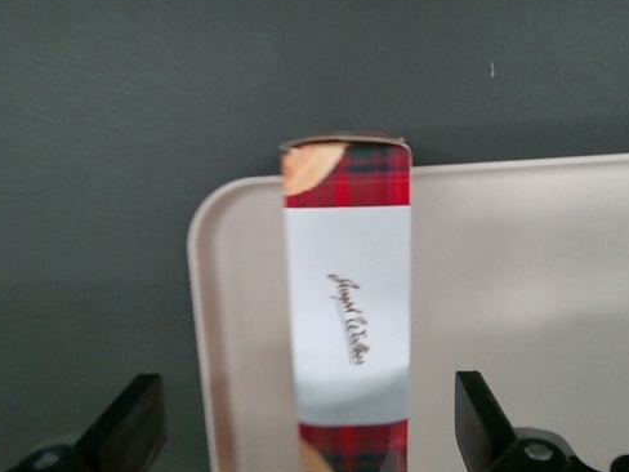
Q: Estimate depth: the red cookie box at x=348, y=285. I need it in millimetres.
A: Looks like 142 mm.
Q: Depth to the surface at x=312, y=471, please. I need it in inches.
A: Depth: 6.2 in.
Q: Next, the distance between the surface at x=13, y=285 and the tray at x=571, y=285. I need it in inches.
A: It's about 10.4 in.
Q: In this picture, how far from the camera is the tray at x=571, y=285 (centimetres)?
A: It's roughly 23.3 cm from the lens.
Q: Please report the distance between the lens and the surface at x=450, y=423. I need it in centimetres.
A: It's roughly 24.5 cm from the lens.
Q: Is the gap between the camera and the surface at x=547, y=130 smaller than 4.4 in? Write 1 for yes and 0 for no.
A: 0
